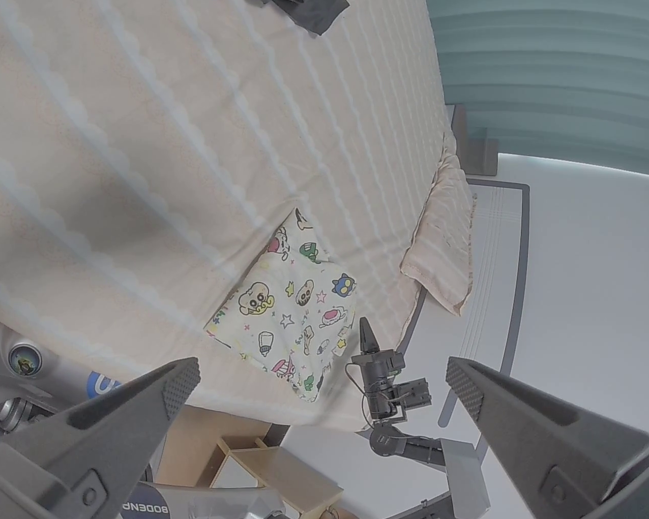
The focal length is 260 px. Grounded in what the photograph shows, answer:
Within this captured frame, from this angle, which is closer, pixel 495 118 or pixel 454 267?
pixel 454 267

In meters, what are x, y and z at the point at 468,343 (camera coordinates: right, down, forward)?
(0.585, 0.353, 0.984)

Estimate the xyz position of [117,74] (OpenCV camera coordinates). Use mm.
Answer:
(-183, -159, 160)

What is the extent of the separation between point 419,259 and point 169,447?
1.09 metres

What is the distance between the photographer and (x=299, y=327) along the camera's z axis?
40.8 centimetres

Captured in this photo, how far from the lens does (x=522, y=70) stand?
974 millimetres

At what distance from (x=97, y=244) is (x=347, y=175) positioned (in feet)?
1.37

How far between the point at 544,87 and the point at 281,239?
1.67m

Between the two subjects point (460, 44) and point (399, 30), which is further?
point (460, 44)

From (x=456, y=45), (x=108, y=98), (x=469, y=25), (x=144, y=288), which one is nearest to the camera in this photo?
(x=108, y=98)

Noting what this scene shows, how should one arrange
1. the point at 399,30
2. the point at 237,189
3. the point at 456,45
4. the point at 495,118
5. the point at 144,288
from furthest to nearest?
the point at 495,118
the point at 456,45
the point at 399,30
the point at 237,189
the point at 144,288

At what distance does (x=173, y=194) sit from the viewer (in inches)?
9.42

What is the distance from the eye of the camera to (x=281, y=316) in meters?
0.36

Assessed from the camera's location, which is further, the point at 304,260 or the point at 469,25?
the point at 469,25

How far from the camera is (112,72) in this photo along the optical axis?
6.13 inches

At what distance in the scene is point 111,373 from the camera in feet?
0.72

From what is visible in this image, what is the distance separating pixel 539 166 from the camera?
51.54 inches

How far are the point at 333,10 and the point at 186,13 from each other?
0.808 ft

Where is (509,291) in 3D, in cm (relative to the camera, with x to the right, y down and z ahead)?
(82.1, 15.5, 102.8)

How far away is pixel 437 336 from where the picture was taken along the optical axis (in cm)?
105.2

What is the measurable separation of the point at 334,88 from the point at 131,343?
478mm

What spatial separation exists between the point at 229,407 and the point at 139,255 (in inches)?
10.92

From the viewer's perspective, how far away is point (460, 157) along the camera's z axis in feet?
4.88
